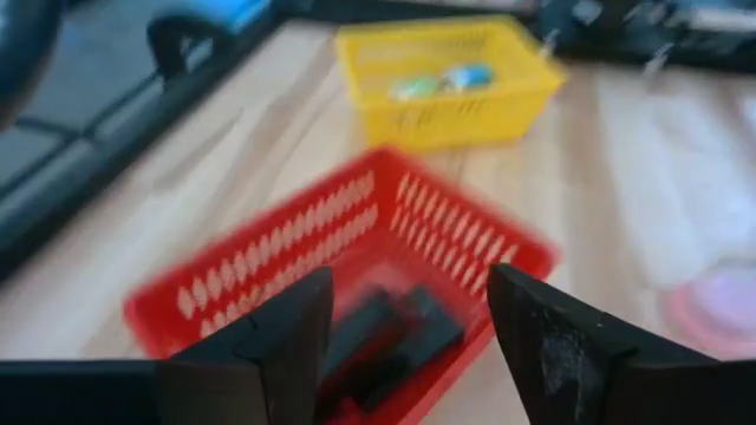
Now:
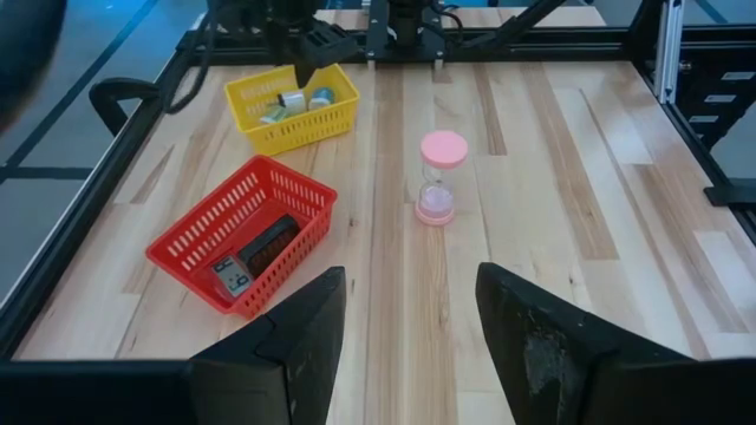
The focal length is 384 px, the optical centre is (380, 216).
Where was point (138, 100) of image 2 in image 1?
[208, 45]
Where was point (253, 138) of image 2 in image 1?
[370, 120]
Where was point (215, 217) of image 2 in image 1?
[285, 245]
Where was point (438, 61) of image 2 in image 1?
[657, 61]
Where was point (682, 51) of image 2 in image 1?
out of view
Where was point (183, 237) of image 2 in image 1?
[215, 274]
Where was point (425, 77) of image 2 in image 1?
[634, 82]
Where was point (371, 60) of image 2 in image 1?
[551, 43]
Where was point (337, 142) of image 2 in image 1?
[497, 152]
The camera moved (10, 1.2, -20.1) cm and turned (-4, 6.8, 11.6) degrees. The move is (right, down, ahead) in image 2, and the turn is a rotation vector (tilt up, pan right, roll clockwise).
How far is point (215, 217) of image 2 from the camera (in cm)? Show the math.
Match in image 1: (285, 245)
Lens distortion: small
With the camera's turn undone = (285, 245) rotated by (4, -6.8, -11.6) degrees = (241, 243)
Shift in x = 241 - 215 = 26 px
Pixels from centre = 241 - 380 = -139 px
Depth = (focal length * move right - pixels from centre * move ahead) / shift = (384 * 10 - (-139) * (-20.1)) / 26 = (3840 - 2793.9) / 26 = 1046.1 / 26 = 40.2 cm
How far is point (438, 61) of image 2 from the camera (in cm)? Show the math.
Match in image 1: (657, 61)
Lens distortion: small
With the camera's turn undone = (657, 61) rotated by (4, -6.8, -11.6) degrees = (564, -6)
Shift in x = 564 - 438 = 126 px
Pixels from centre = 564 - 380 = 184 px
Depth = (focal length * move right - pixels from centre * move ahead) / shift = (384 * 10 - 184 * (-20.1)) / 126 = (3840 - (-3698.4)) / 126 = 7538.4 / 126 = 59.8 cm
